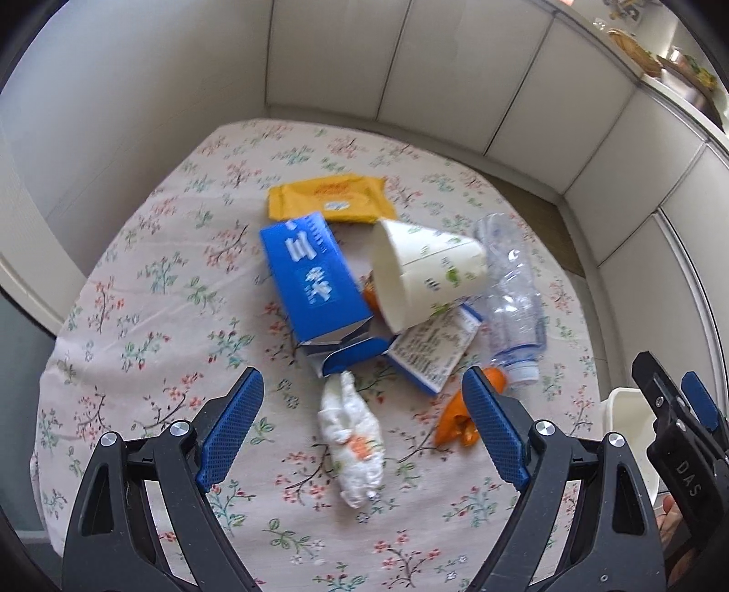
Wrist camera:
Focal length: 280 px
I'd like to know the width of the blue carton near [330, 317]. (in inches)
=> 2.2
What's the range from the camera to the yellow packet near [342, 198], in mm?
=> 280
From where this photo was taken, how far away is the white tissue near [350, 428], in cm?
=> 16.9
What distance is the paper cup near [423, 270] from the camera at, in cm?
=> 19.0
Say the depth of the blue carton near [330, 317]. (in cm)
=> 19.2
